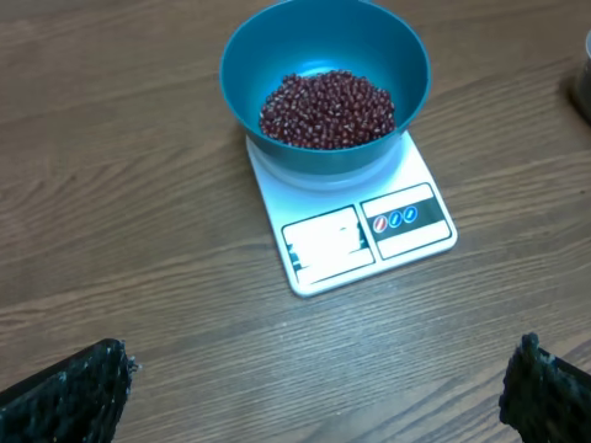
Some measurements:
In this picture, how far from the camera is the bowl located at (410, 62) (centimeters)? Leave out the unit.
33.8
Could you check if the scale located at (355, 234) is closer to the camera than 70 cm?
Yes
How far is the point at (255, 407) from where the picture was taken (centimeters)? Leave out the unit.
30.8
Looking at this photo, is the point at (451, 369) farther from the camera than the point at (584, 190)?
No
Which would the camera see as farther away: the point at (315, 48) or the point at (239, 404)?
point at (315, 48)
